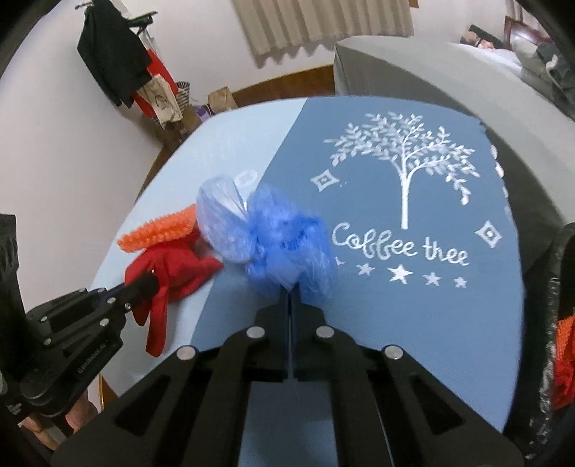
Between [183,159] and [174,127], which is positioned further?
[174,127]

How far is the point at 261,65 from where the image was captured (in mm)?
1557

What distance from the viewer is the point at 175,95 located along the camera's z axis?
1.080m

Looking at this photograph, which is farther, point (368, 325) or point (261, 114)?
point (261, 114)

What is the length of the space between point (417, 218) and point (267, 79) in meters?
2.103

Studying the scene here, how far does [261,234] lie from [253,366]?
8.5 cm

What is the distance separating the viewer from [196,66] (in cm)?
142.7

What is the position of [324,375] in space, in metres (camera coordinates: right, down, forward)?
(0.012, 0.048, 0.064)

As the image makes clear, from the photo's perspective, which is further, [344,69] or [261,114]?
[344,69]

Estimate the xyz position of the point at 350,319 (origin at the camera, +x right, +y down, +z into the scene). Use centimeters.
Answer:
(4.7, 6.4, 15.7)

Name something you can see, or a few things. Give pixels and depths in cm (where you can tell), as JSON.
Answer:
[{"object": "crumpled blue plastic bag", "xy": [280, 239], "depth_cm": 13.1}, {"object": "black-lined trash bin", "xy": [561, 323]}]

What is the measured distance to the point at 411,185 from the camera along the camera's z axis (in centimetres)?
20.6

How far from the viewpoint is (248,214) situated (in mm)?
142

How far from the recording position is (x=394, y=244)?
17.9 cm

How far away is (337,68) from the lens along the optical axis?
122.4 cm

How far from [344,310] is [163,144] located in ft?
6.180

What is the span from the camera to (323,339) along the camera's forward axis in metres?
0.075

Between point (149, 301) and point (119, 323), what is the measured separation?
59 mm
